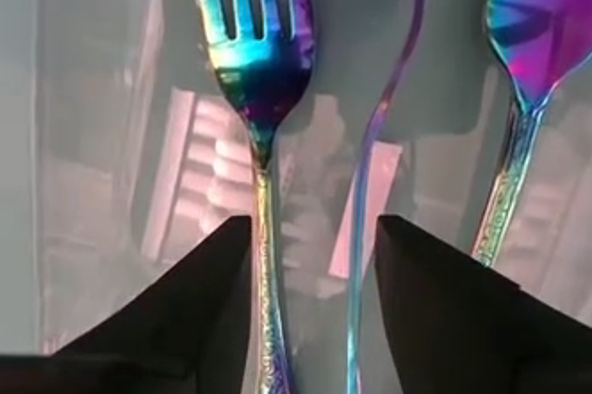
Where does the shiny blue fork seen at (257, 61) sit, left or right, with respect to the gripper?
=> left
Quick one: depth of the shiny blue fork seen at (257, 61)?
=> ~12.0 centimeters
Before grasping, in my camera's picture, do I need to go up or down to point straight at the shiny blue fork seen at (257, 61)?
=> up
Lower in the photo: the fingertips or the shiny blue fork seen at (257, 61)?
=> the fingertips
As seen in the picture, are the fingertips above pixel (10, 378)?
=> yes
